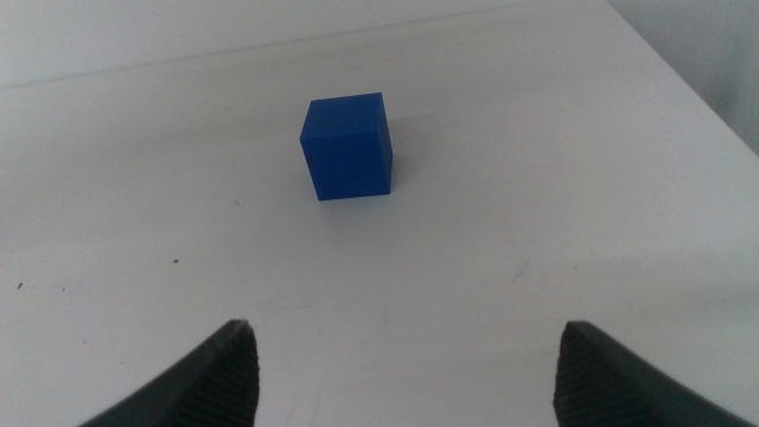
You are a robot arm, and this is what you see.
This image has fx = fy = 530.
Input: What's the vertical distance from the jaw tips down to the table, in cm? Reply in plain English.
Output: I'd estimate 11.4 cm.
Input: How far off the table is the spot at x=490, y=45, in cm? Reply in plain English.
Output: Its height is 0.0 cm.
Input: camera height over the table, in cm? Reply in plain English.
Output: It's 21.3 cm up.
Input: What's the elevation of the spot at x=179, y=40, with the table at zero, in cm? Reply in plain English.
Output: Its height is 2.3 cm.
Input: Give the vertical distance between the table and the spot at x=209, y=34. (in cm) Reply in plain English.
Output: It's 2.4 cm up.
